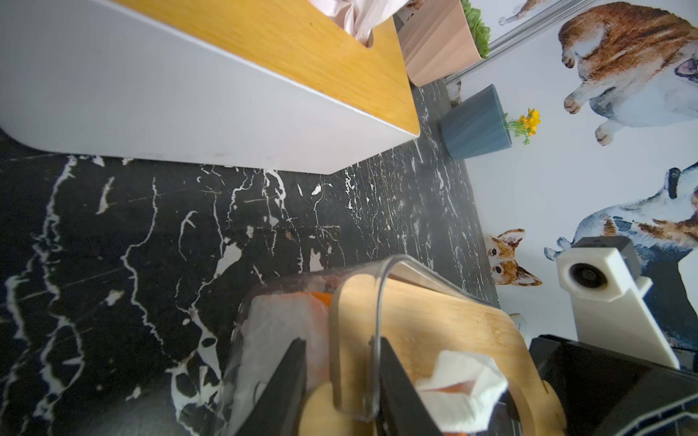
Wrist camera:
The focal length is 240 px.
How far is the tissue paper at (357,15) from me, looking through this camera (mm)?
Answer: 155 millimetres.
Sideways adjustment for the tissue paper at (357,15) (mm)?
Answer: Right 10 millimetres.
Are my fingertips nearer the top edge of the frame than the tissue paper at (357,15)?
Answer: No.
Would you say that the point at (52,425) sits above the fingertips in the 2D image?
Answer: No.
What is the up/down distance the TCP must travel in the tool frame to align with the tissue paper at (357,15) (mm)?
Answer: Up 123 millimetres.
